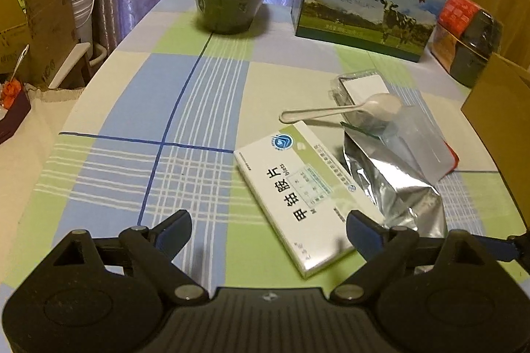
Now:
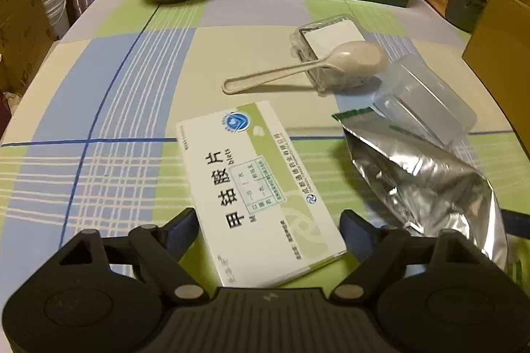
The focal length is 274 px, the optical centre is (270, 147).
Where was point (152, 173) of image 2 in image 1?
[226, 177]
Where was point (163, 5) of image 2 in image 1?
[216, 35]
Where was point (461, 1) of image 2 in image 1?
[465, 60]
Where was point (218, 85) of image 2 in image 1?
[276, 114]
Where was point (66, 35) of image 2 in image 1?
[122, 43]
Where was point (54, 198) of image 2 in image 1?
[128, 187]
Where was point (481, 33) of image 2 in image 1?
[479, 89]
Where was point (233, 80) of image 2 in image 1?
[289, 112]
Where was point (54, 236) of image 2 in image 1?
[131, 220]
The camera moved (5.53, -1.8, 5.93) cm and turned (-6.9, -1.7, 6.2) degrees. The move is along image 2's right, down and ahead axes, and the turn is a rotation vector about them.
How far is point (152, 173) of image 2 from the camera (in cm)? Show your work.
Same point in image 1: (226, 177)
Lens distortion: too large to triangulate
Depth ~ 18.5 cm
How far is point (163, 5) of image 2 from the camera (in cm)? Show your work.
Same point in image 1: (216, 35)
Lens distortion: too large to triangulate
Depth ~ 33.8 cm
